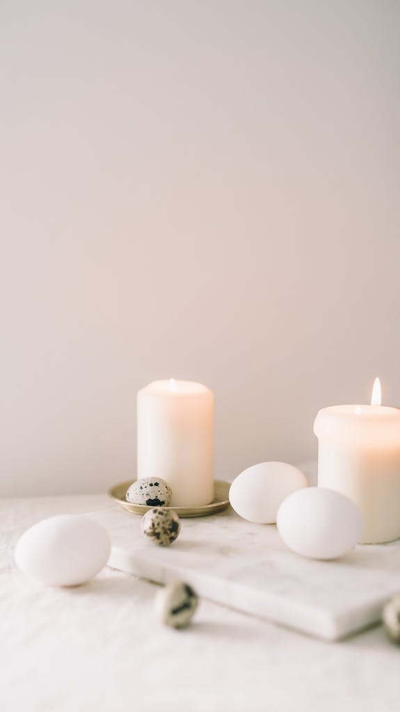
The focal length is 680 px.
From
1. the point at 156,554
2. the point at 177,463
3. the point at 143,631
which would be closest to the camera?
the point at 143,631

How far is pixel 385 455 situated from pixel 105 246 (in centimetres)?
52

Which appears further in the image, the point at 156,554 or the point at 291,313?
the point at 291,313

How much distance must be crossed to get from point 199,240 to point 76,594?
60cm

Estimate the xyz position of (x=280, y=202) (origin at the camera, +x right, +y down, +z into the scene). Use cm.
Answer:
(13, -25, 109)

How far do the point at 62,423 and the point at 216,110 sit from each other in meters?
0.53

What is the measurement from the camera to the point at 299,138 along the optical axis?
1095 millimetres

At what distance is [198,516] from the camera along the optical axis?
79 cm

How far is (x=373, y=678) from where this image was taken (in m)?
0.46

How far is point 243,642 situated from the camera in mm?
510

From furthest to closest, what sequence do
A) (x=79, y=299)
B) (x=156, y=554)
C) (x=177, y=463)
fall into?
(x=79, y=299), (x=177, y=463), (x=156, y=554)

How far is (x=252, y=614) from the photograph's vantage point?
0.56 meters

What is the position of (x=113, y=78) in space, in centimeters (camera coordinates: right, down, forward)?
(-13, -41, 99)

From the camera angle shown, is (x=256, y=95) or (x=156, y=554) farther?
(x=256, y=95)

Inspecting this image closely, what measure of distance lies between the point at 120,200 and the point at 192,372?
11.2 inches

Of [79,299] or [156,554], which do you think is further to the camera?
[79,299]

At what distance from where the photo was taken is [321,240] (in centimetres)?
112

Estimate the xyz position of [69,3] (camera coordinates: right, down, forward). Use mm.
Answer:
(-186, -505, 968)

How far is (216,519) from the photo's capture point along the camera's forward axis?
786 mm

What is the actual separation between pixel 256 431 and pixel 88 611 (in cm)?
57

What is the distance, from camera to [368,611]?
1.73 feet

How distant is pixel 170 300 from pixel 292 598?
59cm

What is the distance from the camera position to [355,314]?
114 centimetres
